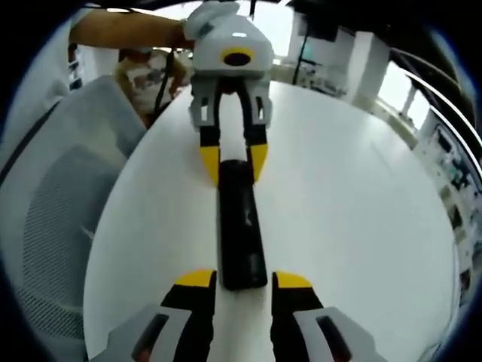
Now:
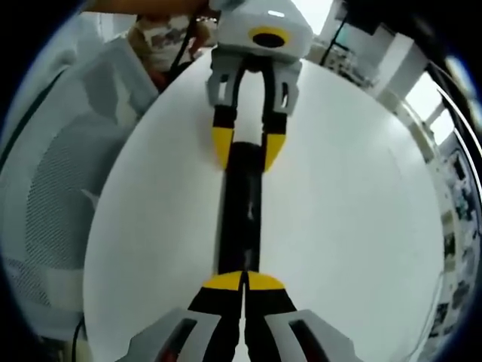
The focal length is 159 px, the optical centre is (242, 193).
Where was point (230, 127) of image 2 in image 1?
[216, 145]
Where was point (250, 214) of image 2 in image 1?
[247, 221]
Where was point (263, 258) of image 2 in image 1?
[269, 265]
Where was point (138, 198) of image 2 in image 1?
[136, 223]
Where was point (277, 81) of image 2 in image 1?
[251, 96]
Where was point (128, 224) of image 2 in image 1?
[127, 249]
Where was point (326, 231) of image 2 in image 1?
[327, 229]
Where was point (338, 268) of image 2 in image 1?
[349, 263]
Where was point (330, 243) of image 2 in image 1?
[333, 239]
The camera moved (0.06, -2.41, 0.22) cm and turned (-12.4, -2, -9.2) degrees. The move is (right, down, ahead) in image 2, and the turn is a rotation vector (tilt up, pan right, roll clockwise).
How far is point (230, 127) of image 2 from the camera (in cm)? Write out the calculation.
Same point in image 1: (216, 145)
Lens distortion: small
Corrected for the turn = (216, 145) rotated by (12.4, 2, 9.2) degrees = (231, 101)
Shift in y = 101 − 127 = -26 px
Pixels from centre = 101 − 193 = -92 px
Depth = (focal length × move down − pixels from centre × move ahead) ÷ shift = (159 × (-2.41) − (-92) × 0.22) ÷ (-26) = (-383.19 − (-20.24)) ÷ (-26) = -362.95 ÷ (-26) = 14.0 cm
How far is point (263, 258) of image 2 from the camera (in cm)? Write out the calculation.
Same point in image 1: (269, 265)
Lens distortion: too large to triangulate
Depth ≈ 15.2 cm
